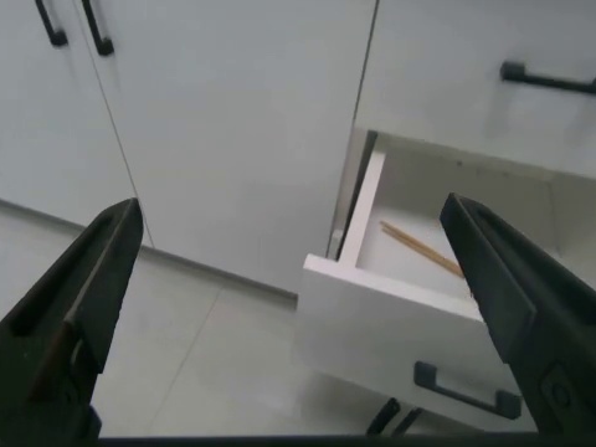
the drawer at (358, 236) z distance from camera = 45.3 cm
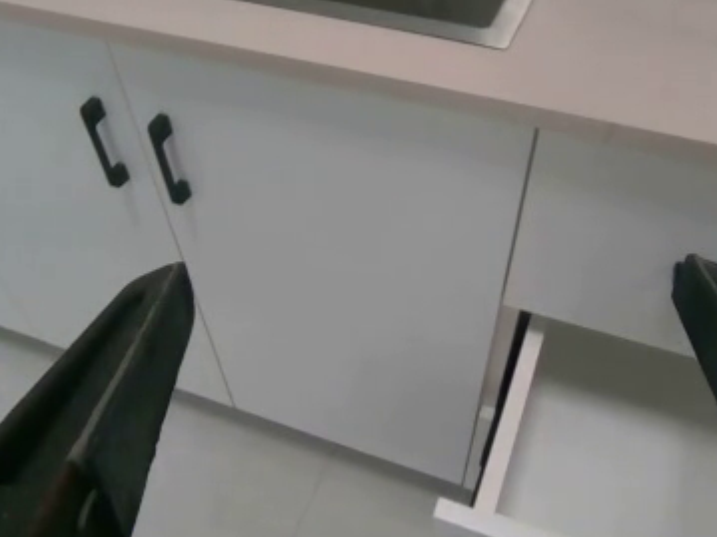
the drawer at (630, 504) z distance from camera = 69.8 cm
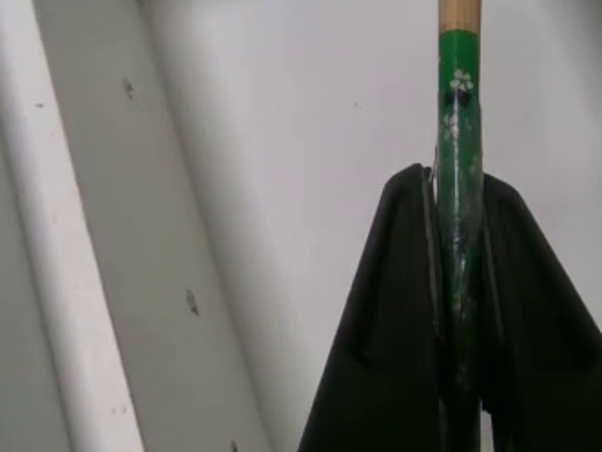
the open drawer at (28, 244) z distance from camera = 18.6 cm
